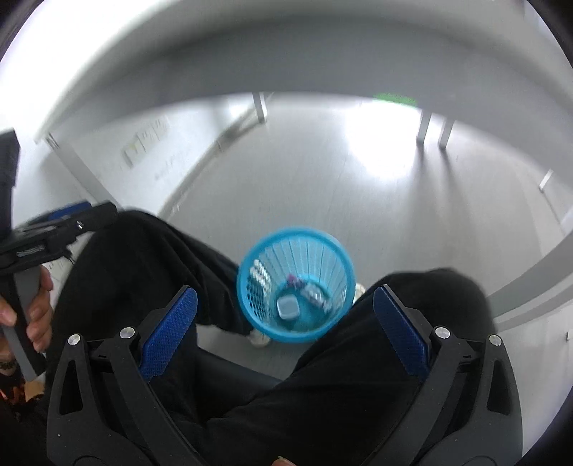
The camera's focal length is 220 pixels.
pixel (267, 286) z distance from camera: 64.6 cm.
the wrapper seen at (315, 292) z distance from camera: 65.3 cm.
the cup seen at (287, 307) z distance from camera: 62.3 cm.
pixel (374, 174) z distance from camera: 95.8 cm.
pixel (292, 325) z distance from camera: 61.9 cm.
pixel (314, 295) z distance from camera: 64.7 cm.
